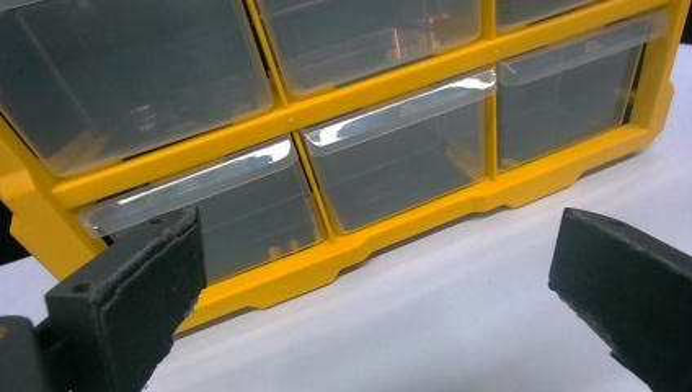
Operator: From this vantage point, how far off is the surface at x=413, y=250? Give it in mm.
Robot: 247 mm
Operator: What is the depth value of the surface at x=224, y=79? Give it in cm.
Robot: 17.3 cm
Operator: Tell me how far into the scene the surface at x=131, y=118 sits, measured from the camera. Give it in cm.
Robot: 17.0 cm
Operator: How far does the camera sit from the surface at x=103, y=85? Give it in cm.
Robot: 16.0 cm
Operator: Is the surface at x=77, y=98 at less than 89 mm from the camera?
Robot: no
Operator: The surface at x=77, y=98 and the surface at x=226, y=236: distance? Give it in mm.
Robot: 102 mm
